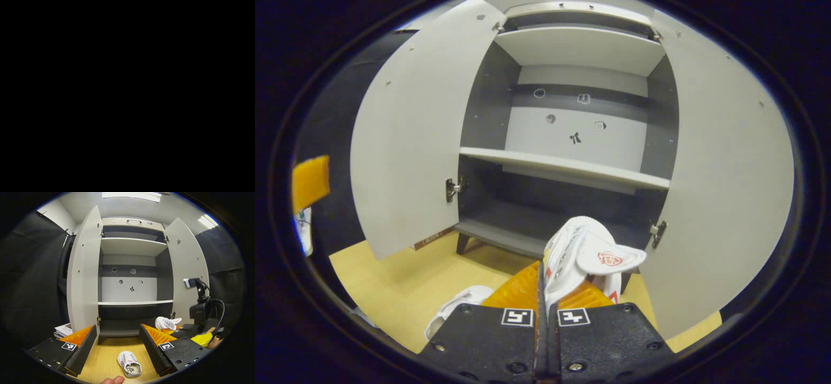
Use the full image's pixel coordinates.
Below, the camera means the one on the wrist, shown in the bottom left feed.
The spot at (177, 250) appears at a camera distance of 15.7 in.
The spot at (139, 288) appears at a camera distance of 27.5 in.
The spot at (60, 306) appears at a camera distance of 27.5 in.
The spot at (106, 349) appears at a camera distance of 14.5 in.
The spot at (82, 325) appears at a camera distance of 8.4 in.
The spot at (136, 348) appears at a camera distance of 15.4 in.
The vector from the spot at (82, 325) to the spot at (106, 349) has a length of 12.6 in.
